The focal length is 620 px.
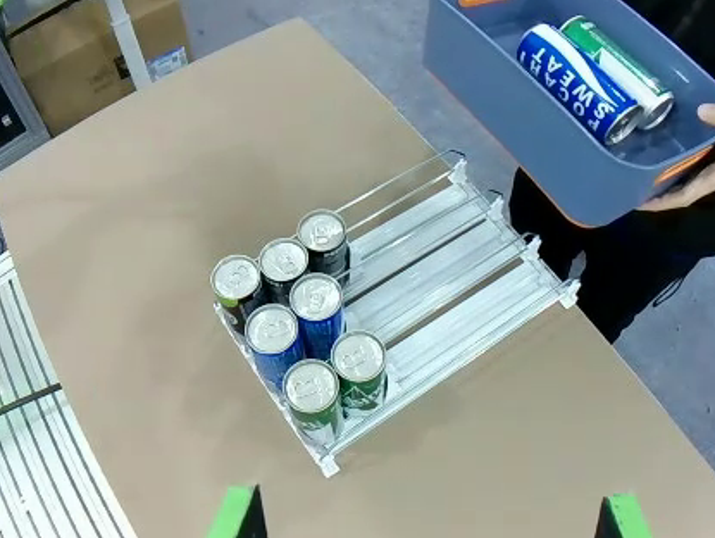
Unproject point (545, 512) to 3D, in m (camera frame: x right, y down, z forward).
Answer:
(0.205, 0.267, 0.623)

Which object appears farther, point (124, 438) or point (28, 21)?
point (28, 21)

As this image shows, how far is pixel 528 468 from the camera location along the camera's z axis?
649 millimetres

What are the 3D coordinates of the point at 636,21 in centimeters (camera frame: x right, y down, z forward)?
(27.4, -25.8, 55.1)

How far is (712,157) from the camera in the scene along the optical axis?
545 millimetres

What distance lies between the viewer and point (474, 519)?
0.62 meters

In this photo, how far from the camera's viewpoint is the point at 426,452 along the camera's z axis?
2.174ft

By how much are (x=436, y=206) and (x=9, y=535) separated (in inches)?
30.20

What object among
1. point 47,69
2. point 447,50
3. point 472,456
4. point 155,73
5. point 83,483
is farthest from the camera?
point 155,73

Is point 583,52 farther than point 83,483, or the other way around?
point 83,483

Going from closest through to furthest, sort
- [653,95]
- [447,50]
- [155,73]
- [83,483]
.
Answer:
[653,95], [447,50], [83,483], [155,73]

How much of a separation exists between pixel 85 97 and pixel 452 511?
1.88 m

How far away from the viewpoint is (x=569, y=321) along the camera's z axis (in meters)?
0.74

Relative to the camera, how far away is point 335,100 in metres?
0.92

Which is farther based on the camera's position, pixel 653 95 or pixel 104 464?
pixel 104 464

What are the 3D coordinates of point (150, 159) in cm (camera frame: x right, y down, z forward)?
(-30.7, -16.5, 88.1)

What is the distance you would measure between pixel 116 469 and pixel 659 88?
2.342 feet

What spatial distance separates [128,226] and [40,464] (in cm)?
36.6

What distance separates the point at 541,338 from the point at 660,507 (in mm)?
251

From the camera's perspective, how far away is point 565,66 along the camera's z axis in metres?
0.54

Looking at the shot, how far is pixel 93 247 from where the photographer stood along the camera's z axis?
31.90 inches

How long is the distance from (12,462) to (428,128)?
1.66 m

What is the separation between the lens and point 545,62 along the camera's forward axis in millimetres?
558
